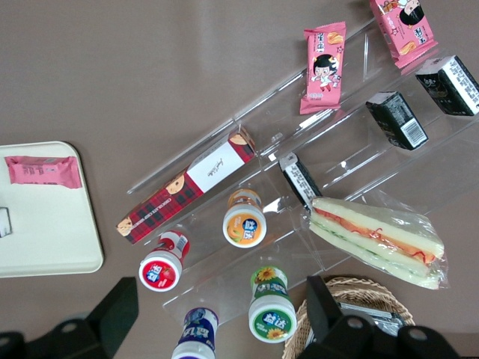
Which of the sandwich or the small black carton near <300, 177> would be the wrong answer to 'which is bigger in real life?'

the small black carton

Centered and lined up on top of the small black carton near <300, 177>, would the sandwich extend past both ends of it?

yes

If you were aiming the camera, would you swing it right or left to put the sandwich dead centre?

right

